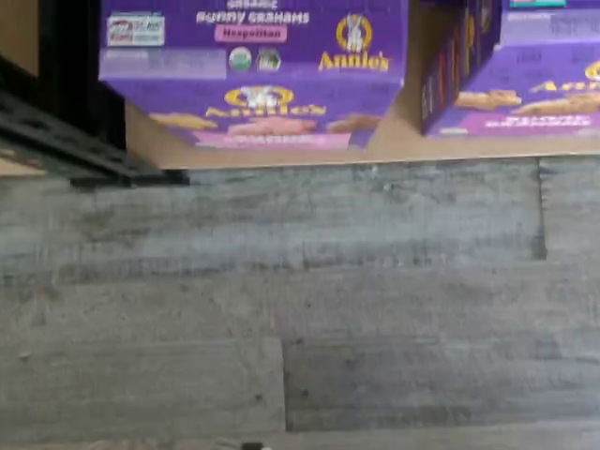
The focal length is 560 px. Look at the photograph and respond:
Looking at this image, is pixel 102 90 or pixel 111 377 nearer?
pixel 102 90

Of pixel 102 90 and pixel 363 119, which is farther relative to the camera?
pixel 102 90

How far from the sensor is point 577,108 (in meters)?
0.351

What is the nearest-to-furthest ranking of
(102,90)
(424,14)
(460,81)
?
(460,81) < (102,90) < (424,14)

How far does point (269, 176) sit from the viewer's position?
52.5cm

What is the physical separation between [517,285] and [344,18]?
34.2 cm

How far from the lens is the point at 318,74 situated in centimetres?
25.2

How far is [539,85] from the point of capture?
0.307m

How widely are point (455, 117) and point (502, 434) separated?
29.3 cm

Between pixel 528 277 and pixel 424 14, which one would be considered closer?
pixel 424 14

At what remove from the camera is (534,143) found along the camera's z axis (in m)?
0.444

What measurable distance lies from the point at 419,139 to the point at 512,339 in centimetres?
20.2

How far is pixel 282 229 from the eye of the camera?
20.53 inches

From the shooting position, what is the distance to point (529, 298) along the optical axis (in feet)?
1.669

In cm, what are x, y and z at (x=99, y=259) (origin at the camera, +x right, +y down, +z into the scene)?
(-19.3, 2.2, 52.6)

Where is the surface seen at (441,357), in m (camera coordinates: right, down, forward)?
(0.119, 0.110, 0.509)

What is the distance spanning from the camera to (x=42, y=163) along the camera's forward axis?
1.340ft

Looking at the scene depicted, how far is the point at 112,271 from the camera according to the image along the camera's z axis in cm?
52.5

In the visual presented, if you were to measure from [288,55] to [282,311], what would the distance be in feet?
1.004

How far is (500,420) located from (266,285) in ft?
0.786

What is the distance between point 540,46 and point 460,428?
359mm

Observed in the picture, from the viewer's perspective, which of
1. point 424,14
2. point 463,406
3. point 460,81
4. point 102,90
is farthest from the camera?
point 463,406

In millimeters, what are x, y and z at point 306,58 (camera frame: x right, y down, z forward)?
(-1, -78, 250)
